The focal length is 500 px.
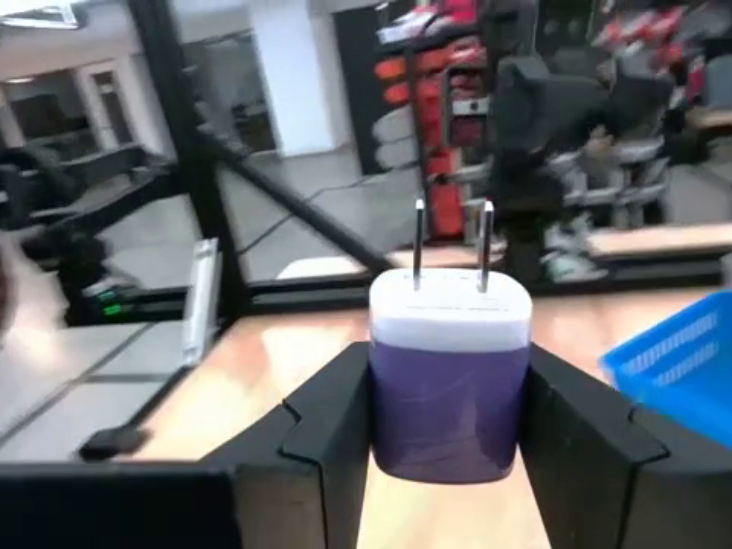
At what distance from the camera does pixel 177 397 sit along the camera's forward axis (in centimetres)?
48.8

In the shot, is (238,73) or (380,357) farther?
(238,73)

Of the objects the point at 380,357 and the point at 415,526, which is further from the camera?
the point at 415,526

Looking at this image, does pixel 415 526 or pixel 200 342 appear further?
pixel 200 342

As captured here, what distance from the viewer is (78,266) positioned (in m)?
0.660

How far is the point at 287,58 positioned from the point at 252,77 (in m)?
0.384

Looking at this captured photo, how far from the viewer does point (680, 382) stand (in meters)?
0.362

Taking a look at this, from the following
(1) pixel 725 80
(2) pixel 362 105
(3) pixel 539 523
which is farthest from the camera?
(2) pixel 362 105

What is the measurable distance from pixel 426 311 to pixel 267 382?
41.9 cm

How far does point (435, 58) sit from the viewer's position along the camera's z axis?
2341 mm

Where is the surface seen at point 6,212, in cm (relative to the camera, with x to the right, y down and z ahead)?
(-38.8, -6.7, 54.8)

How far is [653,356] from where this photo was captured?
34.5 cm

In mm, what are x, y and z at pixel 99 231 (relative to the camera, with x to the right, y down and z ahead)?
(-352, -58, 668)

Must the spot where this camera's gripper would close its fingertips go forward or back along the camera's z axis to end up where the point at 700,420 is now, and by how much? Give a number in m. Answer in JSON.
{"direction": "forward", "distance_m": 0.159}

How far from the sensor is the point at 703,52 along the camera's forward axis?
1741mm

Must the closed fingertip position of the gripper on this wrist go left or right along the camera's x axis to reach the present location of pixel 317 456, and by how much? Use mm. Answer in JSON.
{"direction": "left", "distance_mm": 22}

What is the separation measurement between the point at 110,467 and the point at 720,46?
2.300 metres

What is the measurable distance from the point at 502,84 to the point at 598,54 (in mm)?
85

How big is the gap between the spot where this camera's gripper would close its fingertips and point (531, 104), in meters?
0.274

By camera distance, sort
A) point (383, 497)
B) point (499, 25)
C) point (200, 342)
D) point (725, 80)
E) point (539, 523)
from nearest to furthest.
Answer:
point (539, 523) → point (383, 497) → point (499, 25) → point (200, 342) → point (725, 80)

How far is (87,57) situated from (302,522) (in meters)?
5.175

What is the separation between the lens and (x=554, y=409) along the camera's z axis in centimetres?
7.7

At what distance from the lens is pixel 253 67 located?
4.727m

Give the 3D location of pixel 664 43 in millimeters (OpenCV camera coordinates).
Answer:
(1147, -889, 1817)

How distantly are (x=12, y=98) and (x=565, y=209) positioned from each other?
5.013 meters

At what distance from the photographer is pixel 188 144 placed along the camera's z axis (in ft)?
1.817

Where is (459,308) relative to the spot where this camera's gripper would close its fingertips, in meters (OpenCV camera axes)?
(0.000, -0.013, -0.023)
